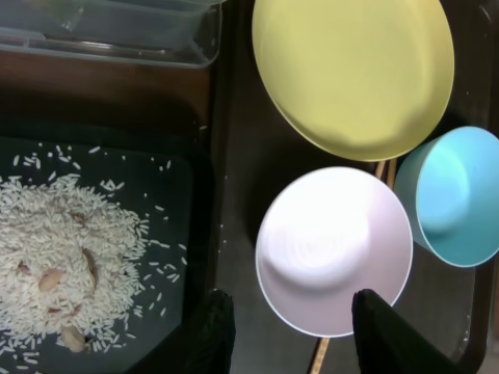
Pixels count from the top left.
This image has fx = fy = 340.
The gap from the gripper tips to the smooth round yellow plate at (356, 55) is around 25.1 centimetres.
